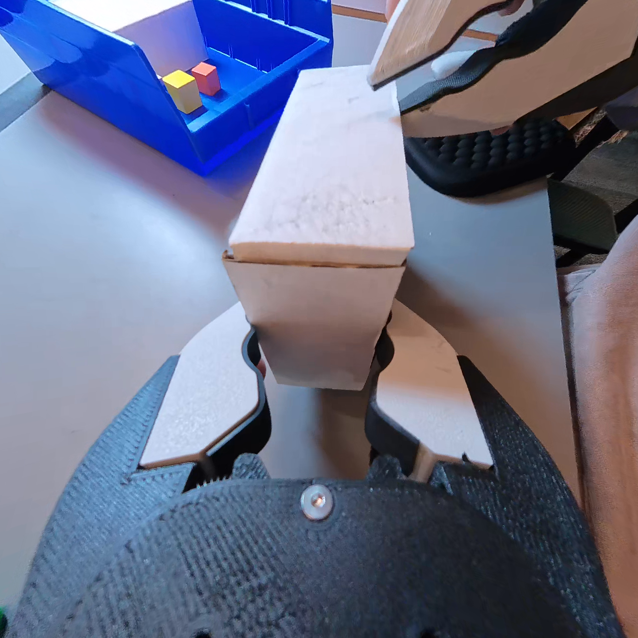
How far does the camera sit from pixel (225, 463), in cm?
=> 6.6 cm
Taking depth into account, what's the distance between pixel (464, 234) and pixel (455, 142), in cm?
=> 10.5 cm
How far is pixel (256, 285) from where the picture was taken, in cm?
=> 8.6 cm
Is pixel (464, 234) at less than 50 cm from the camera? Yes or no?
=> yes
What depth would a depth sensor at the camera report for pixel (8, 573), in cm?
=> 14.0 cm
